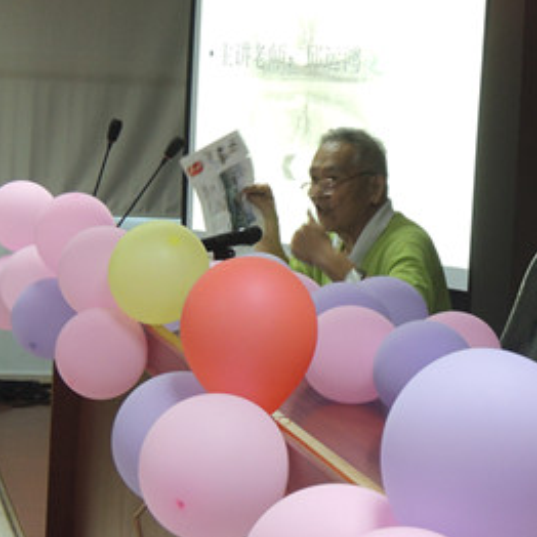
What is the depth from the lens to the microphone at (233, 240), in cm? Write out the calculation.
Edge pixels: (205, 249), (262, 236)
Physical size across the view: about 14.9 cm
Size in pixels = sqrt((262 - 205)^2 + (249 - 236)^2) = 58 px
Focal length: about 1830 px
Depth = focal length * physical size / size in pixels = 1830 * 14.9 / 58 = 470.1 cm
